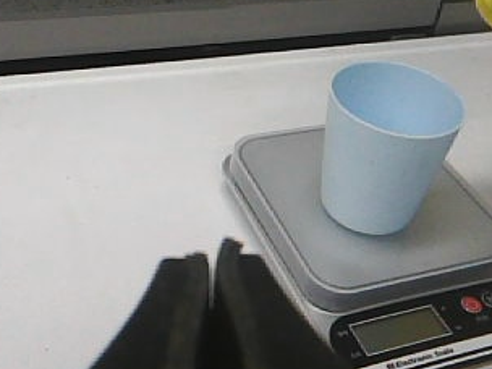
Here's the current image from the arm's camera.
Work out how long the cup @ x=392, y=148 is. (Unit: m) approximately 0.101 m
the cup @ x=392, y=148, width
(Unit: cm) approximately 6.5 cm
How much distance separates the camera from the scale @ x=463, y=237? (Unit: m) approximately 0.478 m
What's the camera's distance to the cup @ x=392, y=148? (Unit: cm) approximately 41.6 cm
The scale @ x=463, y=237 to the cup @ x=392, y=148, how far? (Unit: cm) approximately 10.1 cm
